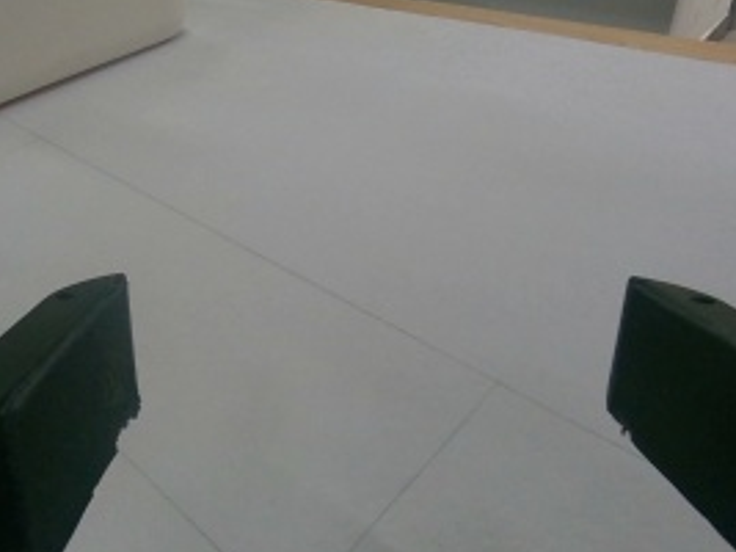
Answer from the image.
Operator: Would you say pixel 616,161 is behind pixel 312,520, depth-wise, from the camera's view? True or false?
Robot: True.
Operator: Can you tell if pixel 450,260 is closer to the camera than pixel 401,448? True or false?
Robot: False.
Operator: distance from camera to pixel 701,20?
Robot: From the viewpoint of this photo, pixel 701,20 is 147.6 cm away.
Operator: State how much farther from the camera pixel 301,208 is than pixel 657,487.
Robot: The camera's distance to pixel 301,208 is greater than its distance to pixel 657,487 by 11.1 cm.
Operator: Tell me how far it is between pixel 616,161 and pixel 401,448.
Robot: The Euclidean distance from pixel 616,161 to pixel 401,448 measures 19.3 cm.
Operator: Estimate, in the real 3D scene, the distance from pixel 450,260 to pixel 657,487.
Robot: Going straight from pixel 450,260 to pixel 657,487 covers 10.8 cm.
